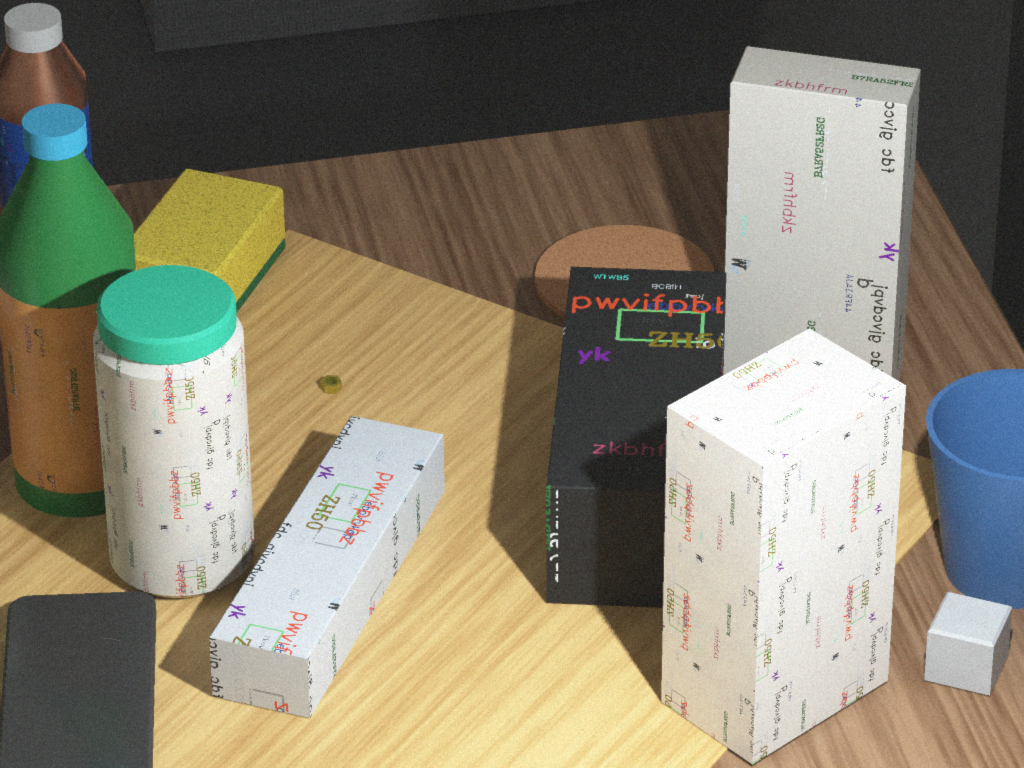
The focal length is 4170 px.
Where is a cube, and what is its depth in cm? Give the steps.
Pixel: (968, 643)
Endpoints: (957, 687), (977, 599)
Span in pixels = √((977 - 957)² + (687 - 599)²) = 90 px
Real span ≈ 4.2 cm
Distance from the camera = focal length × real span / span in pixels = 4170 × 4.2 / 90 = 194.6 cm
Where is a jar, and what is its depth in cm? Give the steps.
Pixel: (174, 431)
Endpoints: (164, 265), (182, 597)
Span in pixels = √((182 - 164)² + (597 - 265)²) = 332 px
Real span ≈ 16.3 cm
Distance from the camera = focal length × real span / span in pixels = 4170 × 16.3 / 332 = 204.7 cm
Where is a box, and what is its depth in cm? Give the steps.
Pixel: (819, 204)
Endpoints: (727, 210), (910, 221)
Span in pixels = √((910 - 727)² + (221 - 210)²) = 183 px
Real span ≈ 9.2 cm
Distance from the camera = focal length × real span / span in pixels = 4170 × 9.2 / 183 = 209.6 cm
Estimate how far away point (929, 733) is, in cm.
192.8
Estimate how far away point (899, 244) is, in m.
2.08
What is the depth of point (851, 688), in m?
1.94
